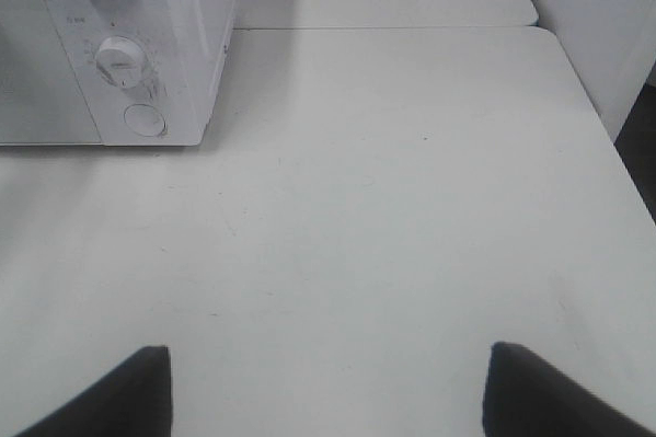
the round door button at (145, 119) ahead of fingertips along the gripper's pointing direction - 40 cm
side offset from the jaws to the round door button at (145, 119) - left 16 cm
